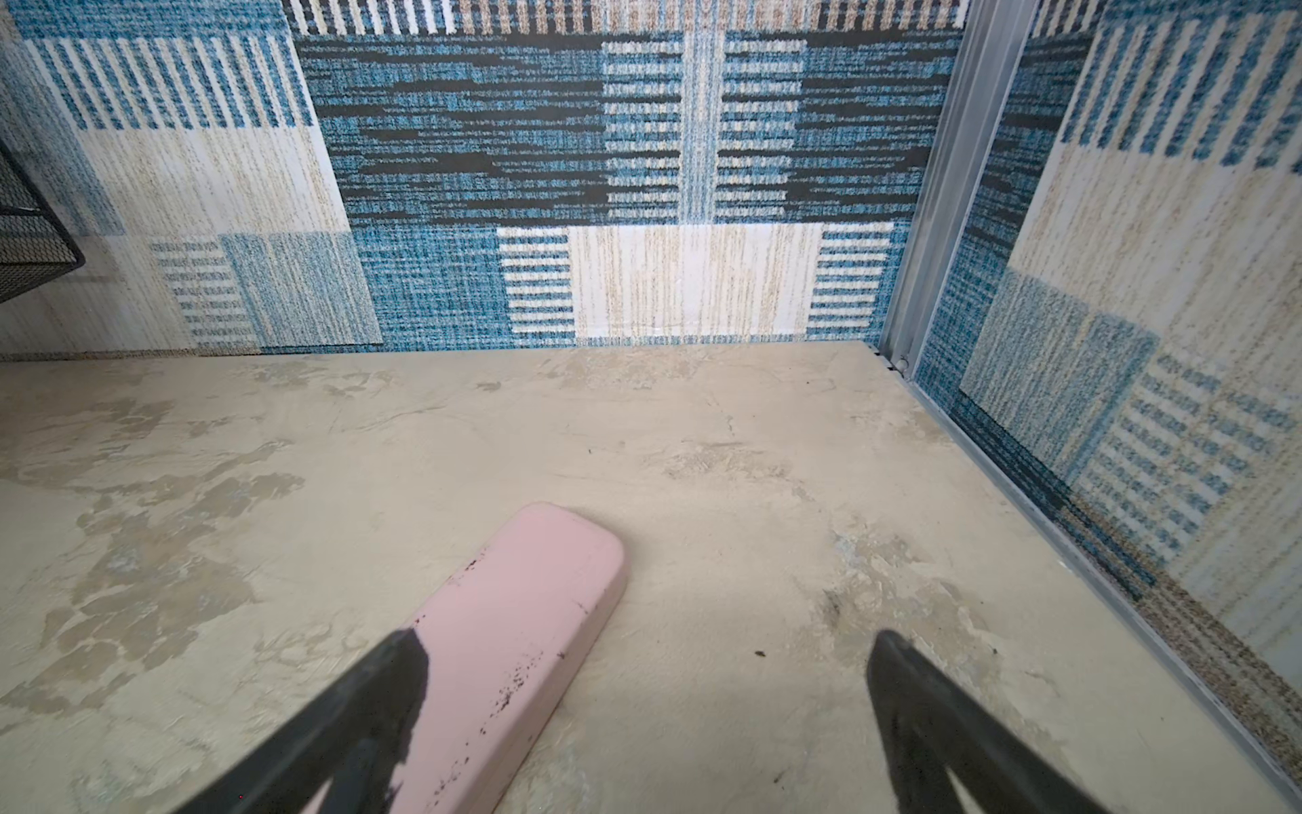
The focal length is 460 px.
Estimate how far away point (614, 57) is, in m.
0.386
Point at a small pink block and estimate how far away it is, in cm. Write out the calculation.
Location: (508, 625)
Edges: (412, 620), (555, 705)
Apparent size = √((555 − 412)² + (705 − 620)²) = 166 px
True size ≈ 7.2 cm
Depth = focal length × true size / apparent size = 460 × 7.2 / 166 = 20.0 cm
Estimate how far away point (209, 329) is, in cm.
48.9
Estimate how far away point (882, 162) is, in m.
0.422
